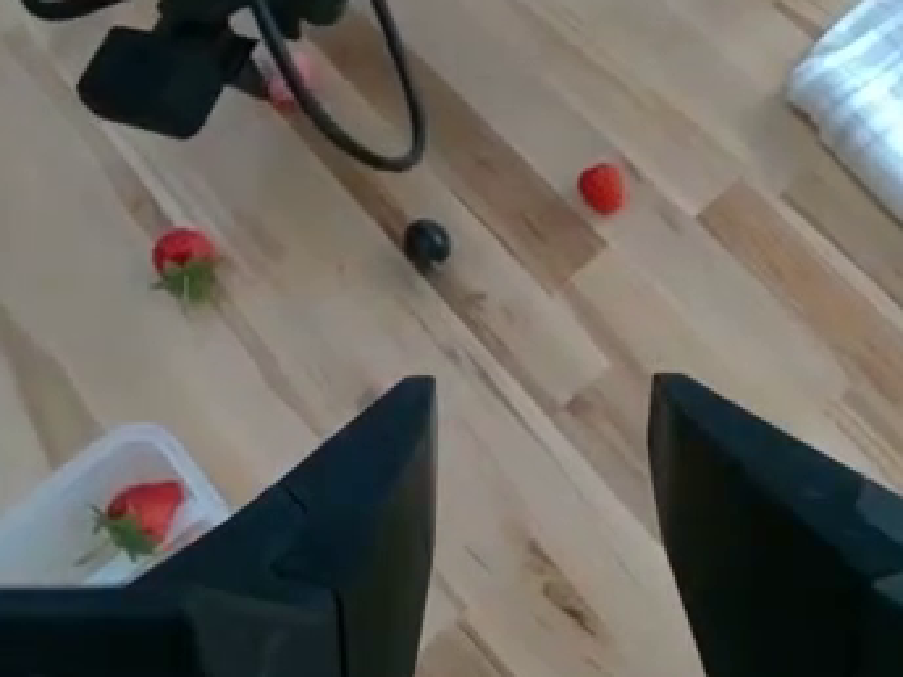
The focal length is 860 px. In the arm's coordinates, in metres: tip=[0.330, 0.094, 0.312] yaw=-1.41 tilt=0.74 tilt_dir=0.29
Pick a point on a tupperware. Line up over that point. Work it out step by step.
Tupperware: at (38, 541)
Going straight down, the gripper lands at: (582, 554)
Offset right in the image ≈ -0.256 m
Offset up in the image ≈ 0.004 m
Image right, in the arm's axes = (cos(yaw), sin(yaw)) = (cos(-1.41), sin(-1.41)) = (0.160, -0.987)
Image up, in the arm's axes = (-sin(yaw), cos(yaw)) = (0.987, 0.160)
Move = offset right × image right + offset up × image up = -0.256 × (0.160, -0.987) + 0.004 × (0.987, 0.160) = (-0.037, 0.253) m
New position = tip + move = (0.330, 0.094) + (-0.037, 0.253) = (0.293, 0.347) m
Distance to move = √((-0.037)² + 0.253²) = 0.256 m
Already lined up (within 0.02 m)? 0.256 ≥ 0.02, so no
